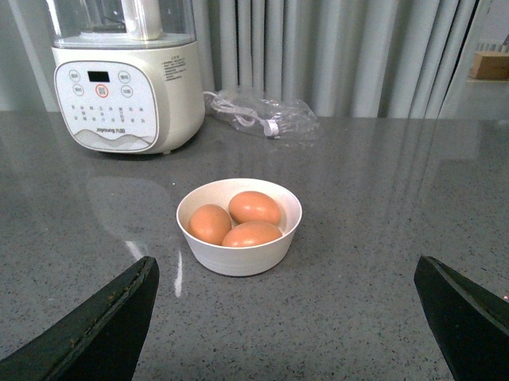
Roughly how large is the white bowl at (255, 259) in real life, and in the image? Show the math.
True size ≈ 10.9 cm
Edges: (180, 227), (296, 227)
Apparent size = 296 - 180 = 116 px
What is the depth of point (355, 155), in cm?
53.2
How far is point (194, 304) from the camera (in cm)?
26.4
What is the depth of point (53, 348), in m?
0.061
